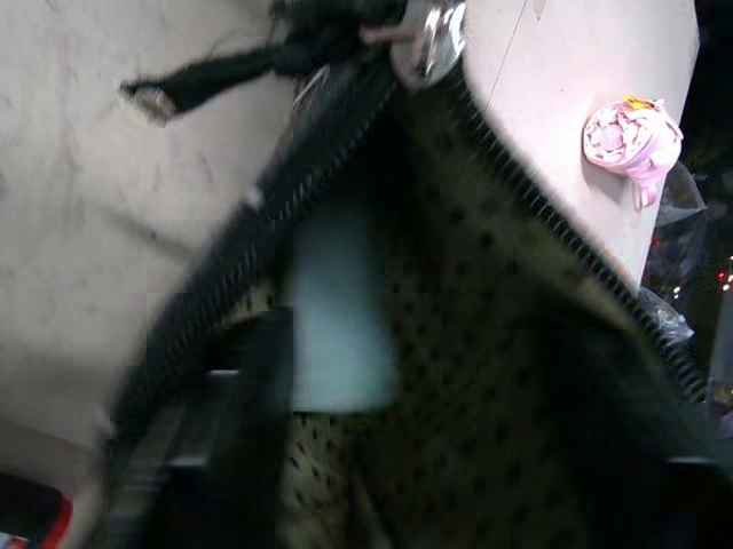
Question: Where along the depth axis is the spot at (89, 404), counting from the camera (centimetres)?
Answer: Its depth is about 13.0 cm.

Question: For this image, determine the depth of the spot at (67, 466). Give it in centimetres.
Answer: About 12.8 cm from the camera.

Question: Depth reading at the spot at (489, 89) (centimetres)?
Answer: 25.5 cm.

